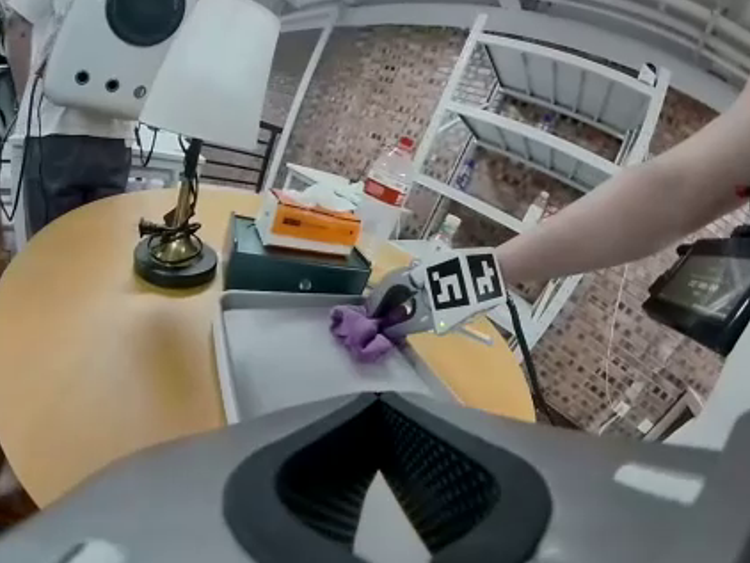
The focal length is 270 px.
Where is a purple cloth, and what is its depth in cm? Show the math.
Position in the image: (359, 334)
Edge pixels: (336, 307), (381, 355)
Span in the image = √((381 − 336)² + (355 − 307)²) = 66 px
Actual span ≈ 10.1 cm
Depth = focal length × actual span / span in the image = 270 × 10.1 / 66 = 41.3 cm
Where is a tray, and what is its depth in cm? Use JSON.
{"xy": [265, 334], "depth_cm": 36.0}
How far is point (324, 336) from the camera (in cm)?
40.4
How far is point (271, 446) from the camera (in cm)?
6.4
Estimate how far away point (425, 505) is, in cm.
7.5
